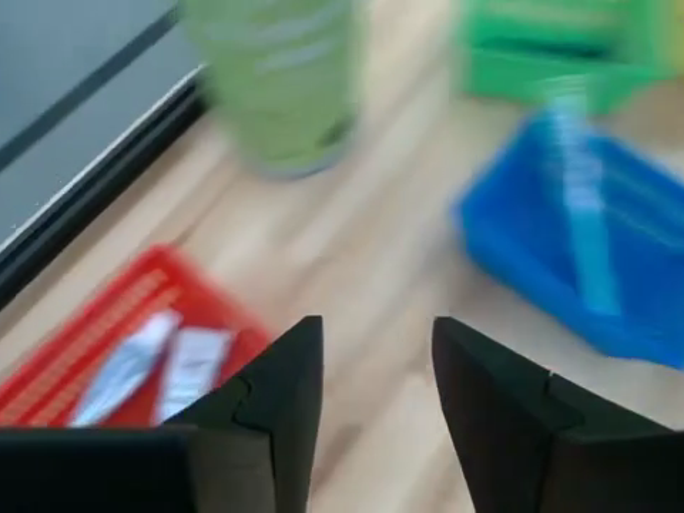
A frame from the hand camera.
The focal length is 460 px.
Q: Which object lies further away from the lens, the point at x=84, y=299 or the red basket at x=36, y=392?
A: the point at x=84, y=299
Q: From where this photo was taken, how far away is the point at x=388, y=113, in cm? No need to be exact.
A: approximately 38 cm
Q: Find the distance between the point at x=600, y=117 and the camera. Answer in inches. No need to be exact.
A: approximately 15 in
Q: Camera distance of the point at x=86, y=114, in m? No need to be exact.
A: approximately 1.40 m
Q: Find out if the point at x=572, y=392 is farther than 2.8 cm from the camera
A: yes
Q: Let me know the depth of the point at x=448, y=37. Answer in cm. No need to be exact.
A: approximately 41 cm
